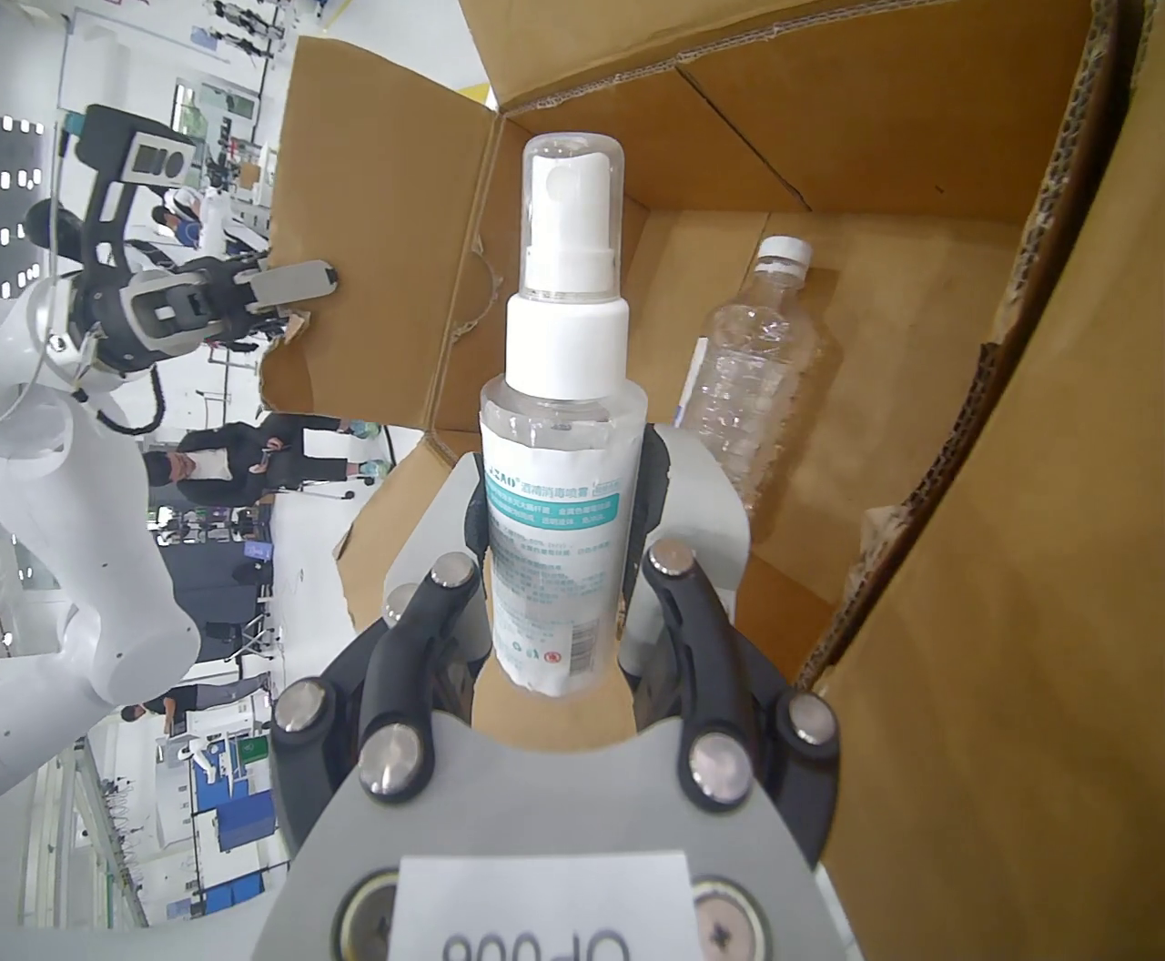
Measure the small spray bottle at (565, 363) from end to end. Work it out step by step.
True size ~ 13.7 cm
Endpoints: (549, 694), (577, 133)
Size in the image = sqrt((577 - 549)**2 + (694 - 133)**2) = 562 px
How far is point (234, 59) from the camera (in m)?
4.445
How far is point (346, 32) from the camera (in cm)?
342.3
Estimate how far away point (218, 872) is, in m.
4.160
